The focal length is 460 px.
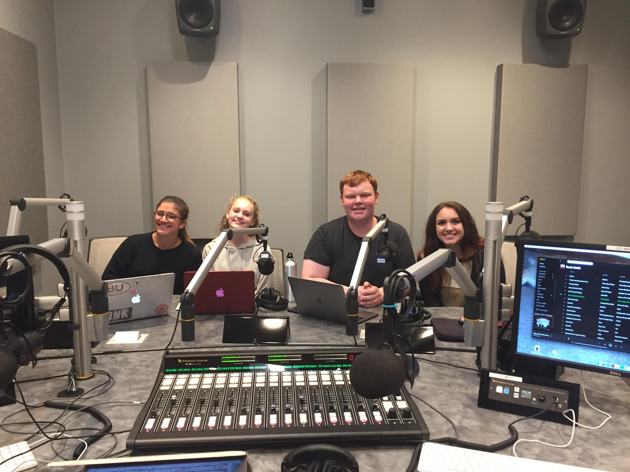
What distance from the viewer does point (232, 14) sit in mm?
3408

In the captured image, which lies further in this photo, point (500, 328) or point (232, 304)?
point (232, 304)

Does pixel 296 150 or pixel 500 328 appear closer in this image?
pixel 500 328

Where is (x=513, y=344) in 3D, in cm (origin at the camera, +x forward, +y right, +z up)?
(129, 56, -31)

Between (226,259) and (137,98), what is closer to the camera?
(226,259)

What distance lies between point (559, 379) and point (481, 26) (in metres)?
3.02

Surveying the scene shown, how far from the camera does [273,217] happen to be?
11.8 feet

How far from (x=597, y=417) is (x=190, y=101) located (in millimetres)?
3125

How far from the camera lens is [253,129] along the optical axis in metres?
3.54

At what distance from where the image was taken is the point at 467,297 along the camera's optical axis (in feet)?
4.45

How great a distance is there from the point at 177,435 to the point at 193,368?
29 centimetres

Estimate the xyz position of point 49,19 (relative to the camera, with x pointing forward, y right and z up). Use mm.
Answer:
(3283, -1904, 1552)

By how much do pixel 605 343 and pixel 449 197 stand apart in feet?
8.43

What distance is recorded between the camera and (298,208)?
362 cm

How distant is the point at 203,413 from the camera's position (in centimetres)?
107

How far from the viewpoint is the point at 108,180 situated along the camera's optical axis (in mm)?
3516

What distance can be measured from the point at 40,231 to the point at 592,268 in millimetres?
3311

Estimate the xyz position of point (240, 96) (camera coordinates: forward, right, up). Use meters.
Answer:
(3.50, -0.57, 1.07)

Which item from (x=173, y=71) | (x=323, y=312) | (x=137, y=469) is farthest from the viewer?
(x=173, y=71)

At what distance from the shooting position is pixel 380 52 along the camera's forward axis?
350 centimetres

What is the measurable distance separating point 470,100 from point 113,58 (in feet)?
8.99

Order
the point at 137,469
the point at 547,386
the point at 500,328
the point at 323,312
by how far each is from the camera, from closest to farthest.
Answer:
the point at 137,469 → the point at 547,386 → the point at 500,328 → the point at 323,312

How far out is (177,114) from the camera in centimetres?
338
